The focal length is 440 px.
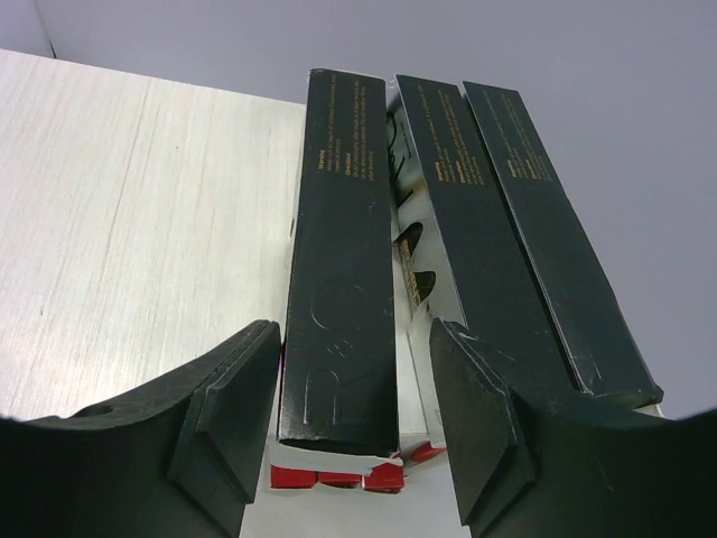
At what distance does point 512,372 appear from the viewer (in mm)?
94

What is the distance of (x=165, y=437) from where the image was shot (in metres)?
0.066

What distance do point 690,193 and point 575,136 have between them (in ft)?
0.284

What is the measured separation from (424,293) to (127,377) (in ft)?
0.418

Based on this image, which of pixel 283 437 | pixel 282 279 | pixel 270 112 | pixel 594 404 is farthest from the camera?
pixel 270 112

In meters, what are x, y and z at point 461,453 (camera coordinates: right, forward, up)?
(0.027, 0.113, -0.048)

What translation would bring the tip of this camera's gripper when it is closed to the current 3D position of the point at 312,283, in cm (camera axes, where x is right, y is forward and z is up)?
(-1.3, 0.9, 1.3)

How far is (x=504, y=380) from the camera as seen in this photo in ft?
0.292

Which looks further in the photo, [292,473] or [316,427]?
[292,473]

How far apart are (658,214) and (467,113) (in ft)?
0.627

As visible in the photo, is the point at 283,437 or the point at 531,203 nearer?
the point at 283,437

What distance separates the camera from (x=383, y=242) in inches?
6.90

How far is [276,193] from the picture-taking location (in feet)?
0.770

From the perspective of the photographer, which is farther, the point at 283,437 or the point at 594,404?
the point at 283,437

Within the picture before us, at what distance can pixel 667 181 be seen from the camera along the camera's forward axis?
307 millimetres

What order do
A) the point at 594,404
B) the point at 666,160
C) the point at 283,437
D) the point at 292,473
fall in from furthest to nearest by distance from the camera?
1. the point at 292,473
2. the point at 666,160
3. the point at 283,437
4. the point at 594,404

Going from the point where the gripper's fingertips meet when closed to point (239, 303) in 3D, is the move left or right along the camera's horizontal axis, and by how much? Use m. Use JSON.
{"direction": "left", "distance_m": 0.050}

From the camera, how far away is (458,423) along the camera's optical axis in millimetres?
114

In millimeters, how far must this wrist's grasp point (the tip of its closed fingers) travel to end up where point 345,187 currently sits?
64

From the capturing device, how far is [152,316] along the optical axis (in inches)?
7.26

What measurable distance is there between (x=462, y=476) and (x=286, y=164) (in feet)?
0.615

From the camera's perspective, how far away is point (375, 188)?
19.0 cm

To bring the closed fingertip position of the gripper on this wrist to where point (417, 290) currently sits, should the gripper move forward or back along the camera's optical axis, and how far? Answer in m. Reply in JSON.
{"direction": "forward", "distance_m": 0.058}

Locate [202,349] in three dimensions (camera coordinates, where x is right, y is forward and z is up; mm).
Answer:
(-64, 184, -34)

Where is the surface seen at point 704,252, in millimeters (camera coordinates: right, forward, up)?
(259, 325, 11)

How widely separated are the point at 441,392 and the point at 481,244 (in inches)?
3.12

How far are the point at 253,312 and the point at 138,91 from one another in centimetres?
14.7
